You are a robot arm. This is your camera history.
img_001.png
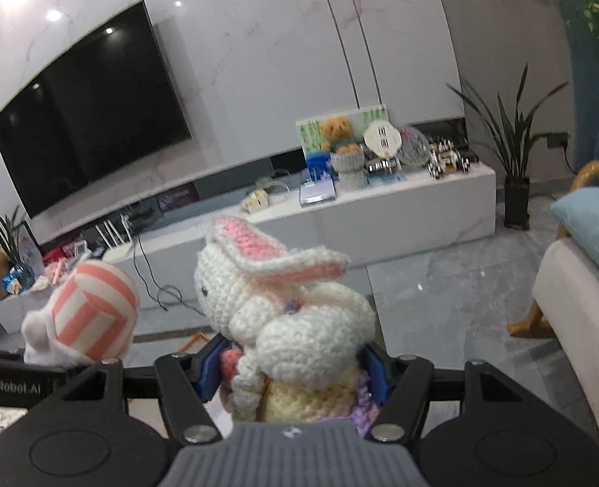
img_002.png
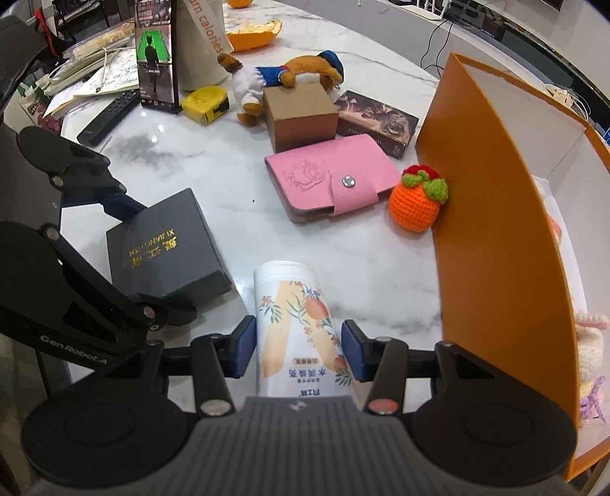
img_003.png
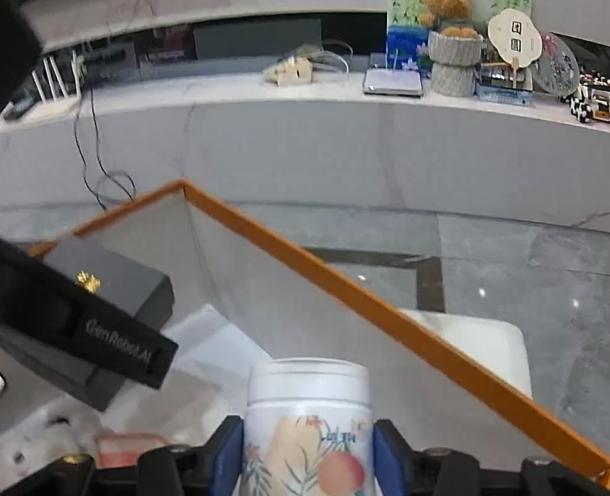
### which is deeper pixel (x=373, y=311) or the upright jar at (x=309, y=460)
pixel (x=373, y=311)

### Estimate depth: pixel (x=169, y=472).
3 inches

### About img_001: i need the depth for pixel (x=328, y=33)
44 inches

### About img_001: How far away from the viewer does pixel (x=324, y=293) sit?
5 inches

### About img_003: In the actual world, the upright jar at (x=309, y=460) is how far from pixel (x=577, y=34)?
56 inches

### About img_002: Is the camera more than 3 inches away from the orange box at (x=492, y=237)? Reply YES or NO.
YES

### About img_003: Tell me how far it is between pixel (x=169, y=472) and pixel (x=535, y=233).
49 inches

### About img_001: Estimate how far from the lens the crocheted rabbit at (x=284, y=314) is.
4 inches

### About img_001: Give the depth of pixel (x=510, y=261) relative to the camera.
43 inches

